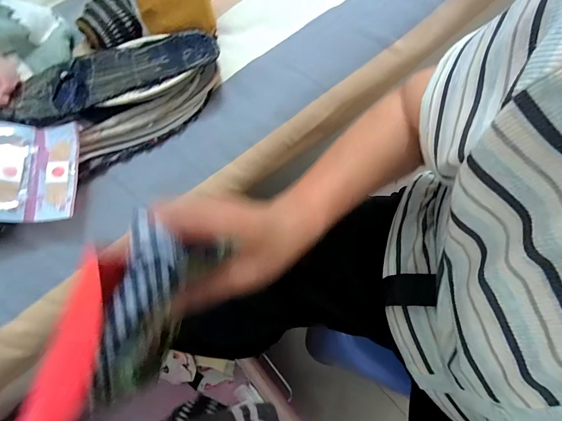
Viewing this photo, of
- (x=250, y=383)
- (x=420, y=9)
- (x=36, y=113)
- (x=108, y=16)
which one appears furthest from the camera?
(x=250, y=383)

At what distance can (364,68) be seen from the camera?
383 mm

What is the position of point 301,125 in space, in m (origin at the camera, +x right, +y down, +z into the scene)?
(0.023, -0.099, 0.364)

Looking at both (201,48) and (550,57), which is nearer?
(550,57)

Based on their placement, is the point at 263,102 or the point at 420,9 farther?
the point at 420,9

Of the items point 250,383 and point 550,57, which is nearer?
point 550,57

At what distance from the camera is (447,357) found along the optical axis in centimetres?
24.9

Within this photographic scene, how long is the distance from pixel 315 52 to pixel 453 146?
0.767ft

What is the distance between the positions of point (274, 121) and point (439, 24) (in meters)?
0.267

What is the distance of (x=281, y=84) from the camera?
36.4cm

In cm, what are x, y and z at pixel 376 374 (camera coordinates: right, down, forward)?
(15.2, 26.3, 49.9)

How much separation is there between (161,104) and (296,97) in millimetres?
148

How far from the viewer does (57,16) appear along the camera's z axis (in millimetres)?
397

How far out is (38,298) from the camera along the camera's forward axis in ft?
0.933

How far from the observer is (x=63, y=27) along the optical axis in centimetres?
39.2

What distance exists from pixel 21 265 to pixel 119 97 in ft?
0.595

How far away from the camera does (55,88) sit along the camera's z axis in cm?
31.4

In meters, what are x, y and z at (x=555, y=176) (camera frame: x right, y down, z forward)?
(0.129, -0.016, 0.148)

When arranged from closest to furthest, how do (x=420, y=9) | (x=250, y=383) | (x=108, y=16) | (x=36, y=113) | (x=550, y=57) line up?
1. (x=550, y=57)
2. (x=36, y=113)
3. (x=108, y=16)
4. (x=420, y=9)
5. (x=250, y=383)

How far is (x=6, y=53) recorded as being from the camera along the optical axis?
348mm

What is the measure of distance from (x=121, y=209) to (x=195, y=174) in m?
0.081

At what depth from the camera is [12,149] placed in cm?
28.8

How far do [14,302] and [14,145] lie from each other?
0.143 metres
